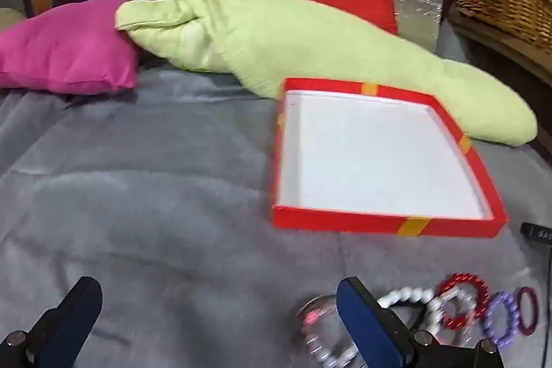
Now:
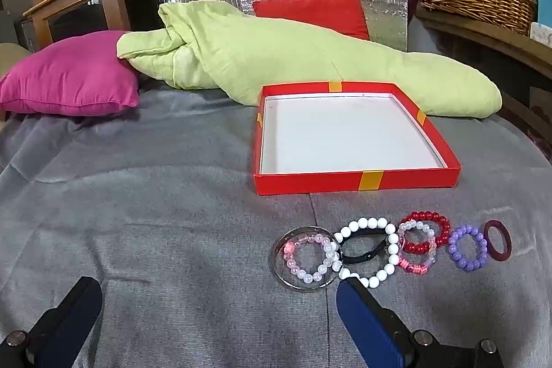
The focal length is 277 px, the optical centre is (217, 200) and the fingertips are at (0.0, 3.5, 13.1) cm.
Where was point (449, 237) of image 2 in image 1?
[486, 309]
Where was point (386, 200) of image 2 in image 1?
[425, 252]
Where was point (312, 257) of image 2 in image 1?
[338, 333]
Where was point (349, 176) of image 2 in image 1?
[389, 219]
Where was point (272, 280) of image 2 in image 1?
[284, 361]
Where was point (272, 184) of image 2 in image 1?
[294, 219]
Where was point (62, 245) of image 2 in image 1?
[30, 268]
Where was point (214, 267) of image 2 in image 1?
[213, 337]
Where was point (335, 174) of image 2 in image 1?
[372, 216]
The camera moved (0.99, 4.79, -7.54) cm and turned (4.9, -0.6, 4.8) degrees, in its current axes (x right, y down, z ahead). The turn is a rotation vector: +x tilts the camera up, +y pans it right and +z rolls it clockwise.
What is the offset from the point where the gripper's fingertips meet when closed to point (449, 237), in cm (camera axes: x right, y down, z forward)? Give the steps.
Match in image 1: (486, 309)
Lens distortion: too large to triangulate
Estimated depth ≈ 20.6 cm
Right of the camera ≈ 23.6 cm
Down from the camera ≈ 3.8 cm
Offset = (right, down, depth) - fingertips = (23.6, 3.8, 20.6) - (0.0, 3.5, 13.1) = (23.6, 0.3, 7.5) cm
Between the fingers? no
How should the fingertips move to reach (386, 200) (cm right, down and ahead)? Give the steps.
Match in image 1: (425, 252)
Lens distortion: too large to triangulate
Estimated depth ≈ 26.6 cm
Right of the camera ≈ 18.8 cm
Down from the camera ≈ 0.0 cm
Offset = (right, down, depth) - fingertips = (18.8, 0.0, 26.6) - (0.0, 3.5, 13.1) = (18.8, -3.5, 13.5) cm
Between the fingers? no
